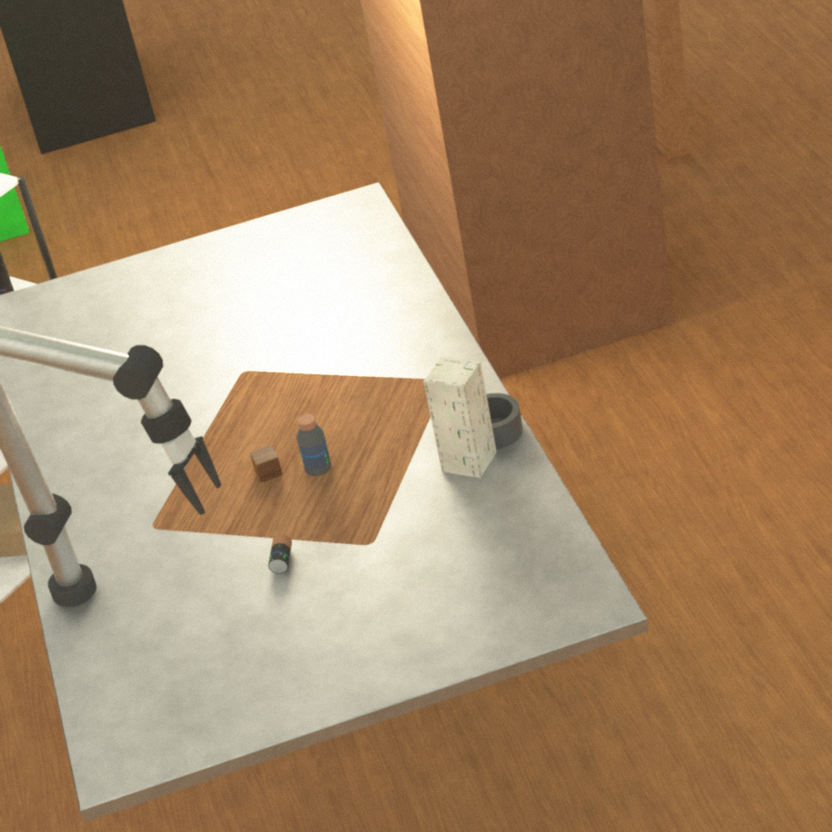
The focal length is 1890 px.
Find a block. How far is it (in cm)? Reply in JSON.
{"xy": [266, 463], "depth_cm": 328.7}
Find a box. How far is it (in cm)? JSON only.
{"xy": [460, 416], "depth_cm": 314.4}
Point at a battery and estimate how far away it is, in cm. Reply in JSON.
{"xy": [279, 554], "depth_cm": 309.4}
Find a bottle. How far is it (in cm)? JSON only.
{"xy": [313, 446], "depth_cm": 325.5}
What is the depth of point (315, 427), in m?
3.253
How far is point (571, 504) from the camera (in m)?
3.124
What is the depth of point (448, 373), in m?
3.136
